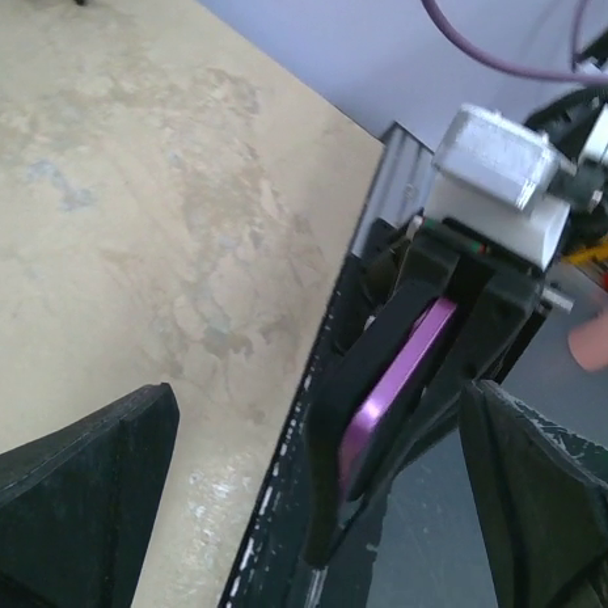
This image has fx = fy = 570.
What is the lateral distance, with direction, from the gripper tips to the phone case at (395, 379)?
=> About 2.2 cm right, I think.
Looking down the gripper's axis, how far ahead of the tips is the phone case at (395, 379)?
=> 1.6 cm forward.
